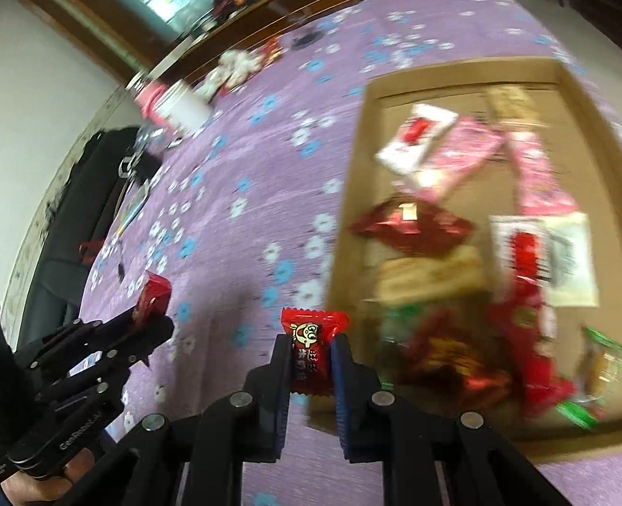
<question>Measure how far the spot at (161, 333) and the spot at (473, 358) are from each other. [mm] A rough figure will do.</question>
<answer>Close to 185 millimetres.</answer>
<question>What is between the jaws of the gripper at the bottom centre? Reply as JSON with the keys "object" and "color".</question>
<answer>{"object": "small wrapped candy", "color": "red"}</answer>
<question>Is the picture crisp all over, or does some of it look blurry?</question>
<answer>Some of it looks blurry</answer>
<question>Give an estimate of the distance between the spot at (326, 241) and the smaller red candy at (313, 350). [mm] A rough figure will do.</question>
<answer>135 millimetres</answer>
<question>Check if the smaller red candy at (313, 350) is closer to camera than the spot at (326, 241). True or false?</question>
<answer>True.</answer>
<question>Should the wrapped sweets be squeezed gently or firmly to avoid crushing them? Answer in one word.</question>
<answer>Gently</answer>
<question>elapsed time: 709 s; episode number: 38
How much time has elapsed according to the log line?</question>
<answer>709 seconds</answer>
